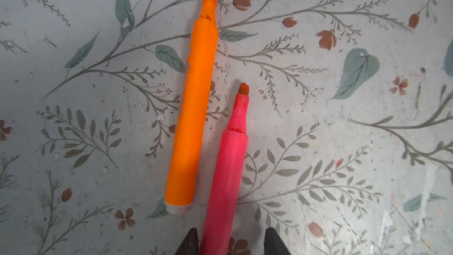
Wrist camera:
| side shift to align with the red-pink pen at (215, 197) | Left: 0.3 inches |
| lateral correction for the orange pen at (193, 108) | Left |
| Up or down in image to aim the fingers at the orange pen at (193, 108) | Up |
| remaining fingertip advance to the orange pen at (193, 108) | 1.2 inches |
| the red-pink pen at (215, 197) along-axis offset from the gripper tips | 0.4 inches |
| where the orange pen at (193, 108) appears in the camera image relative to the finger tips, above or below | Above |
